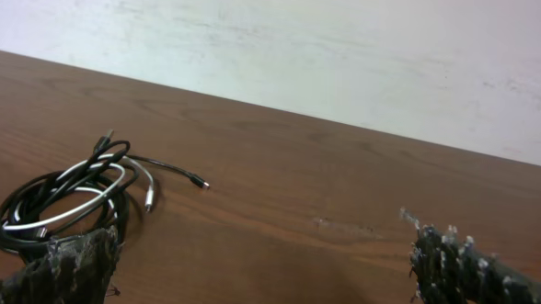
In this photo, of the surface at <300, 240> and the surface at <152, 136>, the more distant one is the surface at <152, 136>.
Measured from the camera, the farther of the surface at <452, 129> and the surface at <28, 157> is the surface at <452, 129>.
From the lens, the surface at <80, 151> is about 39.3 centimetres away.
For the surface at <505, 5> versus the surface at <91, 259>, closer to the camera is the surface at <91, 259>.
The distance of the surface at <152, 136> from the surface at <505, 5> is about 58.3 centimetres.
